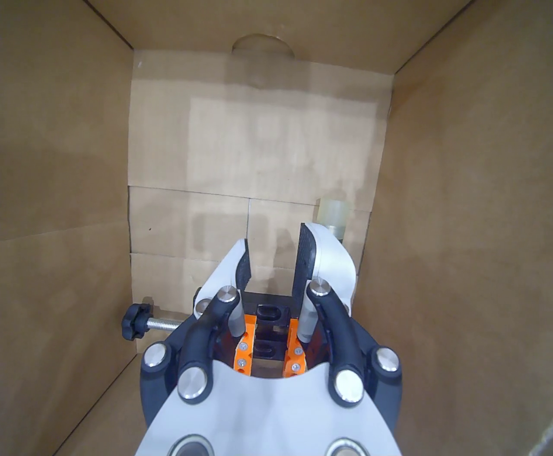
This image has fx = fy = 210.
The pale round cap near (332, 213) to the black knob near (135, 324), how far?
20.2 centimetres

How far does the spot at pixel (279, 144) sit from the spot at pixel (425, 270)?
14.2 centimetres

What's the depth to the pale round cap near (332, 213)?
18.9 centimetres

Which has the lower depth value, the spot at pixel (329, 49) or the black knob near (135, 324)?
The spot at pixel (329, 49)

Depth comparison between the spot at pixel (389, 203) and the spot at pixel (425, 270): which is farther?
The spot at pixel (389, 203)

Compare the spot at pixel (254, 162) with the spot at pixel (396, 314): which one is closer to the camera?
The spot at pixel (396, 314)

If you measured straight from the spot at pixel (254, 162) to the spot at pixel (396, 314) with a ruler, what would you get?
16.3 centimetres

Find the distance between the spot at pixel (143, 296) and the camera.
20.1 centimetres

